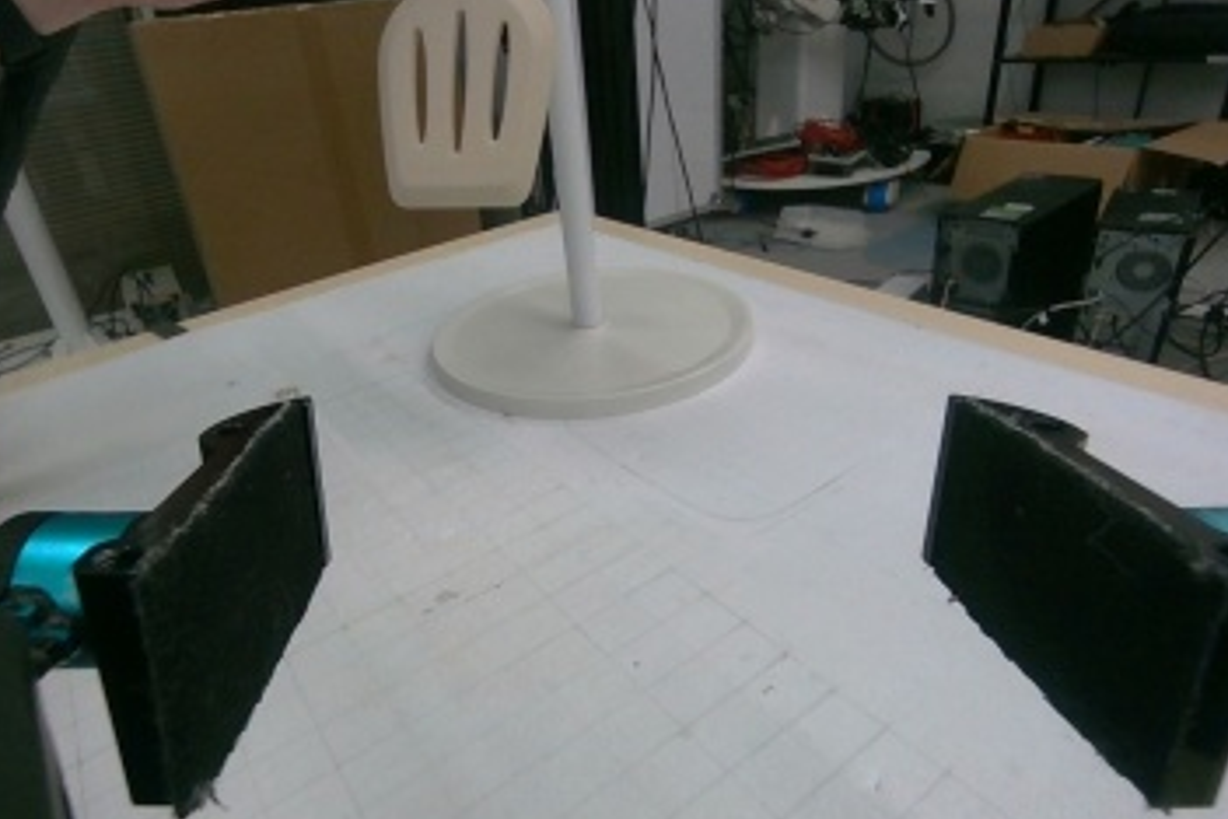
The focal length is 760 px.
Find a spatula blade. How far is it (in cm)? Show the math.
Pixel: (463, 96)
Edges: (379, 99), (547, 99)
Apparent size = 547 - 379 = 168 px
Real size ~ 6.9 cm
Depth = focal length * real size / apparent size = 760 * 6.9 / 168 = 31.2 cm
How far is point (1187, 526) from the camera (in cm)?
6.5
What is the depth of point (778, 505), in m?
0.333
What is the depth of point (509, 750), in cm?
24.2
